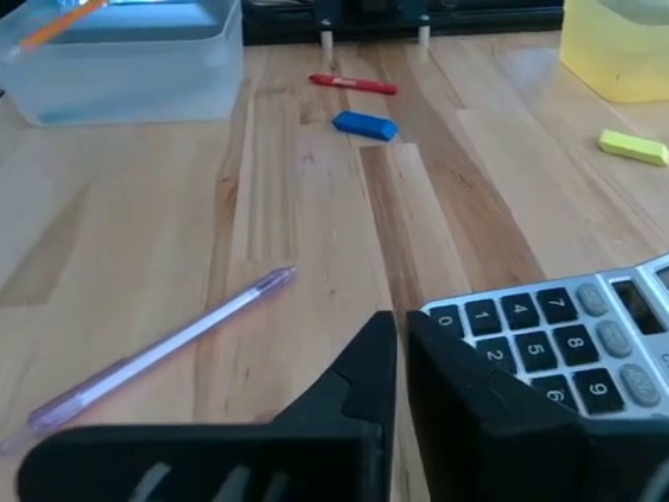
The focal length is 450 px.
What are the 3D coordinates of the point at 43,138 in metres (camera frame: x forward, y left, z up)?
(0.368, 0.229, 0.089)

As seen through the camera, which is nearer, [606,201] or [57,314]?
[57,314]

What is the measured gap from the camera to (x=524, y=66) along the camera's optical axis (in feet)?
1.446

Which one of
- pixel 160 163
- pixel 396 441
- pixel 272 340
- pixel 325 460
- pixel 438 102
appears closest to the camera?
pixel 325 460

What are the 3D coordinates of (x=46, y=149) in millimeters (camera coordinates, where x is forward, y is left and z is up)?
(356, 219, 77)

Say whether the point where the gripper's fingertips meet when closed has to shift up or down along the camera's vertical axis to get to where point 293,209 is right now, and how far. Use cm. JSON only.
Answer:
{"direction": "up", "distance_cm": 4.5}

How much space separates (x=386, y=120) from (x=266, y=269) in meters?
0.172

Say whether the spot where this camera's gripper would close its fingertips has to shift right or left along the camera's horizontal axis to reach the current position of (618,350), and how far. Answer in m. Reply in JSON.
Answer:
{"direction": "right", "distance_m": 0.100}

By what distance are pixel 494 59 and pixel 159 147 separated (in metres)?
0.338

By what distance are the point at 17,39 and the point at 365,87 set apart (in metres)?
0.281

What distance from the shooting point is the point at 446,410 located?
0.229ft

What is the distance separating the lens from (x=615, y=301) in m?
0.196

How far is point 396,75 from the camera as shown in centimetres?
43.4

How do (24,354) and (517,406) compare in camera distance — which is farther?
(24,354)

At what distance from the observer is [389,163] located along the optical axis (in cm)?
32.7

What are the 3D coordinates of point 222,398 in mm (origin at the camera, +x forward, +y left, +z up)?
(201, 49, -65)

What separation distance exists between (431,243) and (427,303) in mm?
60

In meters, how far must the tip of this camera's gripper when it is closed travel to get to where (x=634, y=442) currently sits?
0.076

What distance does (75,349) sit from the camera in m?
0.223

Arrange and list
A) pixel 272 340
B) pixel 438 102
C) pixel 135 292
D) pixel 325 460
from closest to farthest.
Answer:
pixel 325 460 < pixel 272 340 < pixel 135 292 < pixel 438 102

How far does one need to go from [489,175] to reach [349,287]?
0.143 m

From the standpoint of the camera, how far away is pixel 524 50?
0.470 m

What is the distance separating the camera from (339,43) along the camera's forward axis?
1.628 feet

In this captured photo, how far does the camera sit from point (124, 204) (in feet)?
0.998

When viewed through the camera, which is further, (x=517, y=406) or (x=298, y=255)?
(x=298, y=255)

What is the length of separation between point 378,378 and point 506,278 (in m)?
0.194

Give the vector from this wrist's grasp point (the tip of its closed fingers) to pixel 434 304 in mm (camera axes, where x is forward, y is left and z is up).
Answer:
(107, -31, -7)
